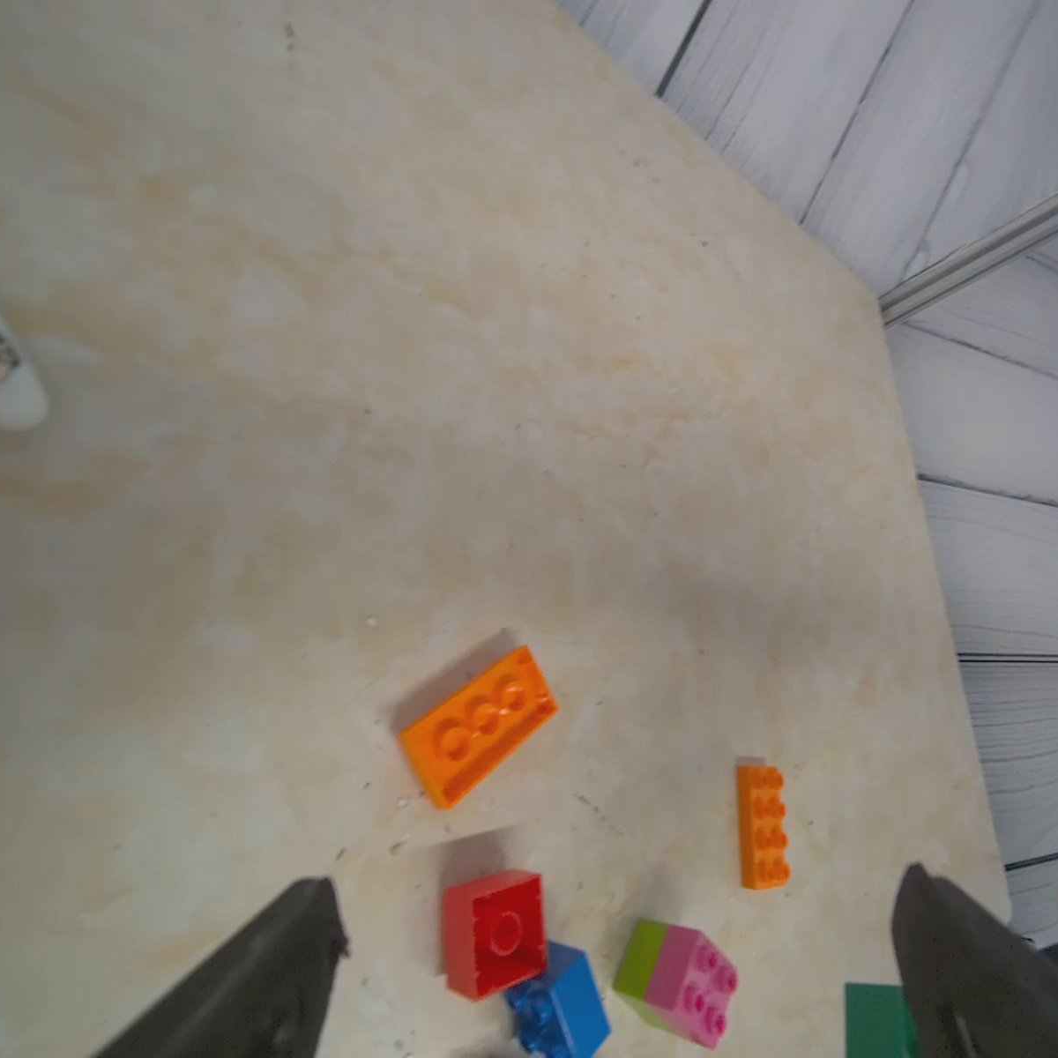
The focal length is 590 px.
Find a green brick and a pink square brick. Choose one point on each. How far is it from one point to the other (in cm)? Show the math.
Green brick: pixel (639, 960), depth ~ 26.6 cm
Pink square brick: pixel (692, 986), depth ~ 24.8 cm
Difference across the image ~ 2.1 cm
Depth difference = 26.6 - 24.8 = 1.8 cm
Total distance = sqrt(difference across the image**2 + depth difference**2) = sqrt(2.1**2 + 1.8**2) = 2.8 cm
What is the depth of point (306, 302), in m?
0.24
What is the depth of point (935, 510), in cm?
73.5
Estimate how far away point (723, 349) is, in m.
0.47
